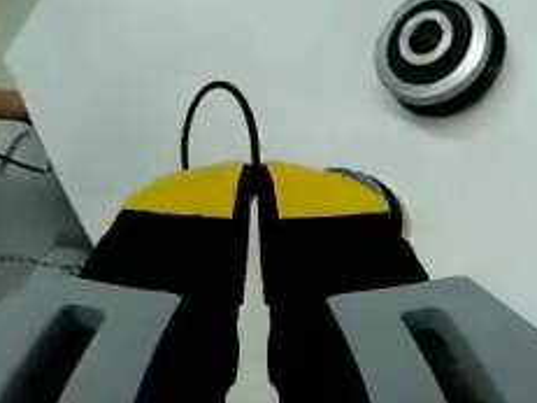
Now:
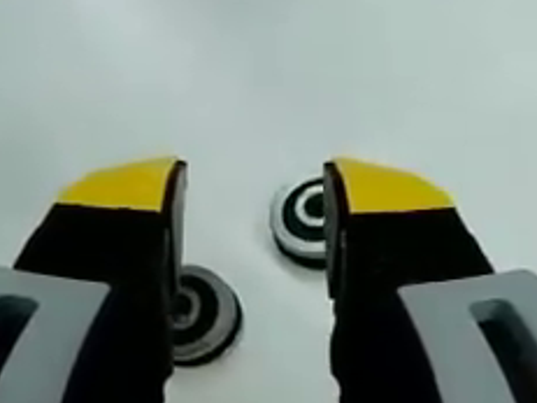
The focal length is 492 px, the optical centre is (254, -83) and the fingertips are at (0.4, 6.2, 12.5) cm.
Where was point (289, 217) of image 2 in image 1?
[392, 69]
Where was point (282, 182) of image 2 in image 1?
[375, 38]
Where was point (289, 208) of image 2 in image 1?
[388, 59]
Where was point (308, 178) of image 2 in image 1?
[394, 17]
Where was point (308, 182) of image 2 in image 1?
[401, 22]
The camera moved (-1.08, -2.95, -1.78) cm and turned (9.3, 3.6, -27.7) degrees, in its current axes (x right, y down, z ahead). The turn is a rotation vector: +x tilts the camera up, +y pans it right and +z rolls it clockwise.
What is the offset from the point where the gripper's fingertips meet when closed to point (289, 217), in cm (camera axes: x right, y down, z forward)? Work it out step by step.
Same point in image 1: (392, 69)
Lens distortion: large, but it has little effect on this depth
Corrected for the turn = (392, 69) rotated by (-9.3, -3.6, 27.7) degrees = (258, 201)
Disparity in x = 258 − 289 = -31 px
Pixels from centre = 258 − 254 = 4 px
Depth = (focal length × move right − pixels from centre × move ahead) ÷ disparity = (492 × (-1.08) − 4 × (-1.78)) ÷ (-31) = (-531.36 − (-7.12)) ÷ (-31) = -524.24 ÷ (-31) = 16.9 cm
Right of the camera ≈ 1.4 cm
Down from the camera ≈ 11.9 cm
From the fingertips = (right, down, depth) − fingertips = (1.4, 11.9, 16.9) − (0.4, 6.2, 12.5) = (1.0, 5.7, 4.4) cm
Is that point where the fingertips would close? no
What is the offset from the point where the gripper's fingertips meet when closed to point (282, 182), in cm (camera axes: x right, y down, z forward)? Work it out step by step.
Same point in image 1: (375, 38)
Lens distortion: too large to triangulate
Estimated depth ≈ 20.3 cm
Right of the camera ≈ 1.3 cm
Down from the camera ≈ 12.2 cm
From the fingertips = (right, down, depth) − fingertips = (1.3, 12.2, 20.3) − (0.4, 6.2, 12.5) = (0.9, 6.0, 7.8) cm
Is that point where the fingertips would close? no
